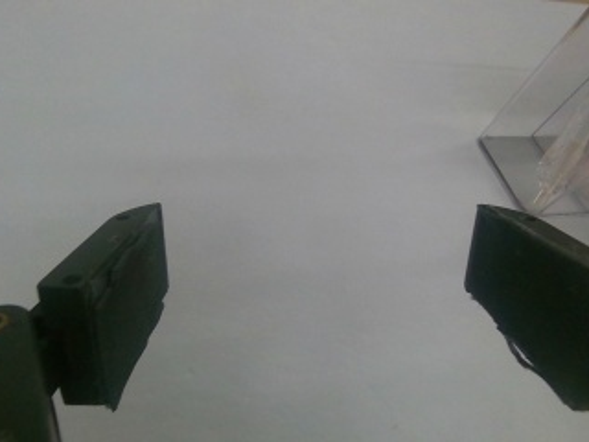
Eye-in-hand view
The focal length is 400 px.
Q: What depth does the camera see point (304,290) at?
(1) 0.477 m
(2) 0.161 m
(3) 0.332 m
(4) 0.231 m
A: 2
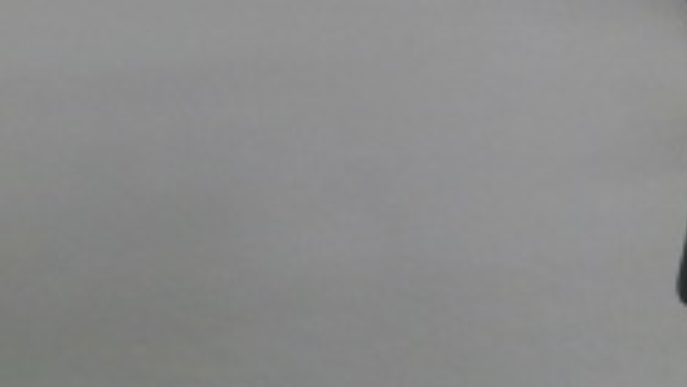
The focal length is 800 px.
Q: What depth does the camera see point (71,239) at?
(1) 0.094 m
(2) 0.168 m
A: 2
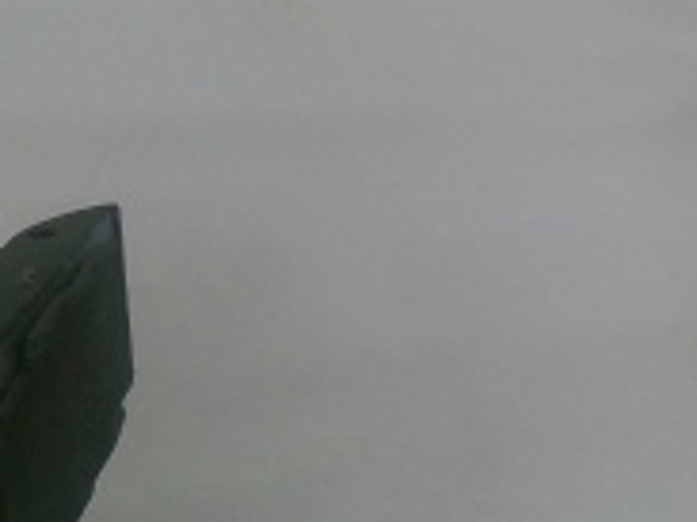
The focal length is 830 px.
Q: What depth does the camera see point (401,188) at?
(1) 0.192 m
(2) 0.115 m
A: 1
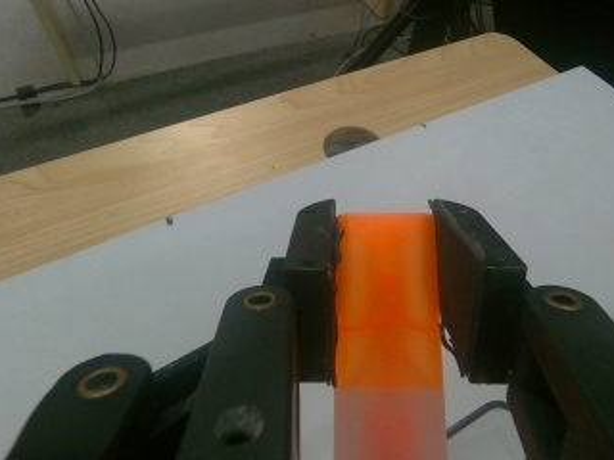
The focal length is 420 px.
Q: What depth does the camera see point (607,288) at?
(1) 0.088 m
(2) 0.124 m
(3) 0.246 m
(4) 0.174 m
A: 3
